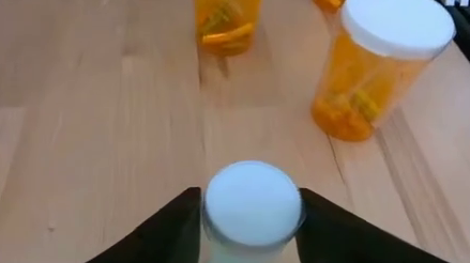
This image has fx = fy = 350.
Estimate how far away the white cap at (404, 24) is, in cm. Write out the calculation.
Real size ≈ 4.6 cm
Endpoints: (342, 7), (452, 38)
Size in pixels = √((452 - 342)² + (38 - 7)²) = 114 px
Depth = focal length · real size / size in pixels = 350 · 4.6 / 114 = 14.1 cm
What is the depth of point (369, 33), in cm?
14.3
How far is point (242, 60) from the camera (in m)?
0.221
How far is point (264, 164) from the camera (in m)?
0.102
